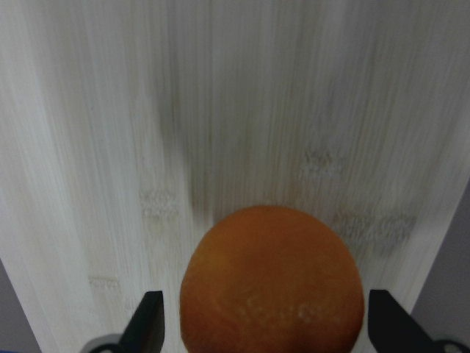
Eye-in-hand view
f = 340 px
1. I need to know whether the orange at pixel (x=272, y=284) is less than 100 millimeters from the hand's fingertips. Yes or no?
Yes
